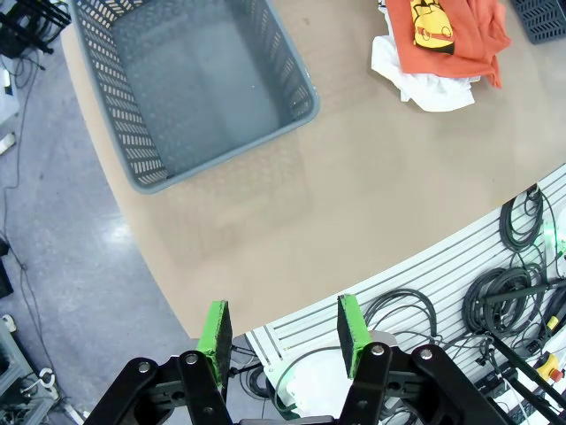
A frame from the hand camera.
Quick one: depth of the spot at pixel (356, 222) in cm? A rough figure will do.

48 cm

Quick one: depth of the spot at pixel (275, 73) in cm? A rough figure will do.

42 cm

Quick one: depth of the spot at pixel (542, 213) in cm? A rough figure will do.

66 cm

Quick one: depth of the spot at pixel (269, 362) in cm? A rough figure will do.

67 cm

Quick one: depth of the spot at pixel (532, 104) in cm? A rough figure will do.

47 cm

Quick one: depth of the spot at pixel (130, 158) in cm? A rough figure will do.

33 cm

How far is the spot at pixel (130, 158) away from the spot at pixel (133, 204) in cm? A rough figure will do.

14 cm

Roughly how far is the spot at pixel (532, 104) from the spot at pixel (542, 213) in the actual scene in cm? A rough figure will do.

35 cm

